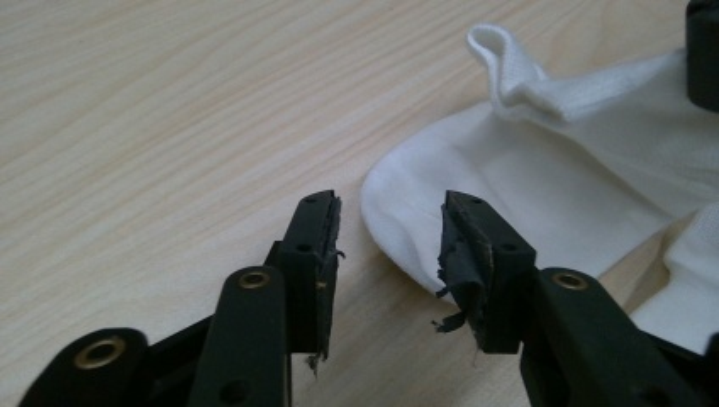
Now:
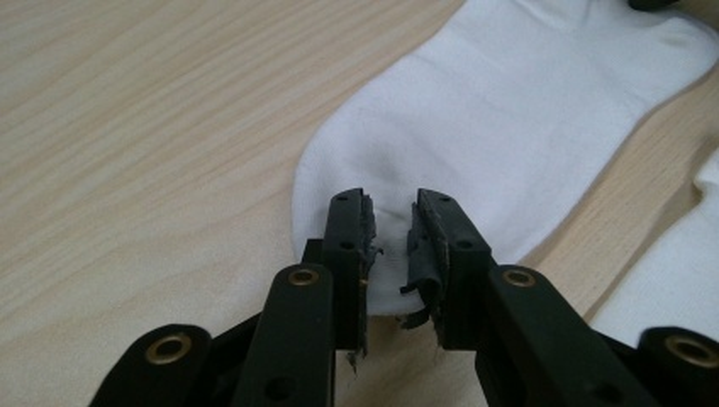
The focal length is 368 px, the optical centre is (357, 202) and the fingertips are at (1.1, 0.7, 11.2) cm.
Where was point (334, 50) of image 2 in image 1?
[328, 111]
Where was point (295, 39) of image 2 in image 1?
[291, 99]
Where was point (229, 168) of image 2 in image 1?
[221, 229]
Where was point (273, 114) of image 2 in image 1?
[266, 175]
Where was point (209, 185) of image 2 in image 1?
[201, 245]
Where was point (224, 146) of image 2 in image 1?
[217, 206]
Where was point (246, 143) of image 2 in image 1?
[239, 203]
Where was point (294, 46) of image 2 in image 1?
[289, 106]
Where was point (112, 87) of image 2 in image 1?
[112, 140]
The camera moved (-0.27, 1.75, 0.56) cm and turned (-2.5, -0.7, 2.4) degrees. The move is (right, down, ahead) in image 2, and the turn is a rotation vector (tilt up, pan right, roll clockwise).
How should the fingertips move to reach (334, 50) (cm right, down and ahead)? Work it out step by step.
Same point in image 1: (328, 111)
Lens distortion: small
With the camera's turn undone = (328, 111) rotated by (2.5, 0.7, -2.4) degrees = (328, 95)
Parallax in y = 95 - 50 = 45 px
Pixels from centre = 95 - 202 = -107 px
Depth = (focal length * move down - pixels from centre * move ahead) / parallax = (368 * 1.75 - (-107) * 0.56) / 45 = (644 - (-59.92)) / 45 = 703.92 / 45 = 15.6 cm
Right of the camera = (x - centre x) * depth / focal length = (334 - 357) * 15.6 / 368 = -1.0 cm
Down from the camera = (y - centre y) * depth / focal length = (50 - 202) * 15.6 / 368 = -6.4 cm
From the fingertips = (right, down, depth) - fingertips = (-1.0, -6.4, 15.6) - (1.1, 0.7, 11.2) = (-2.1, -7.1, 4.4) cm
Between the fingers? no
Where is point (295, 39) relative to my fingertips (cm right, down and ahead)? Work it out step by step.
Same point in image 1: (291, 99)
Lens distortion: small
With the camera's turn undone = (291, 99) rotated by (2.5, 0.7, -2.4) degrees = (290, 85)
Parallax in y = 85 - 39 = 46 px
Pixels from centre = 85 - 202 = -117 px
Depth = (focal length * move down - pixels from centre * move ahead) / parallax = (368 * 1.75 - (-117) * 0.56) / 46 = (644 - (-65.52)) / 46 = 709.52 / 46 = 15.4 cm
Right of the camera = (x - centre x) * depth / focal length = (295 - 357) * 15.4 / 368 = -2.6 cm
Down from the camera = (y - centre y) * depth / focal length = (39 - 202) * 15.4 / 368 = -6.8 cm
From the fingertips = (right, down, depth) - fingertips = (-2.6, -6.8, 15.4) - (1.1, 0.7, 11.2) = (-3.7, -7.5, 4.2) cm
Between the fingers? no
